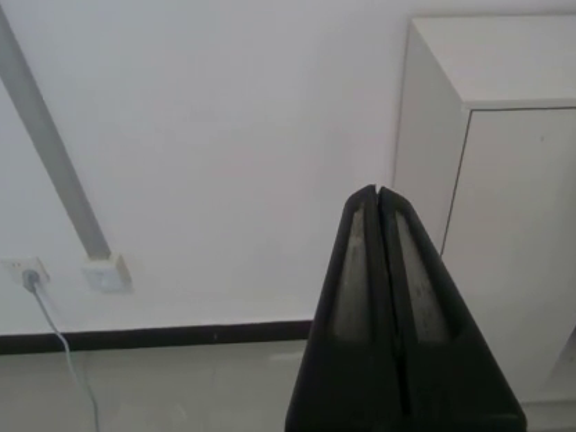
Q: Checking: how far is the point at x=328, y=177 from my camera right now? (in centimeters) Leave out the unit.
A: 79.4
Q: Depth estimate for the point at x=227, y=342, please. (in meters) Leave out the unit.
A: 1.084
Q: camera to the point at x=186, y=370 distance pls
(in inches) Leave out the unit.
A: 41.6
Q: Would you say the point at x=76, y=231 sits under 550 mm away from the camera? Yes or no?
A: no
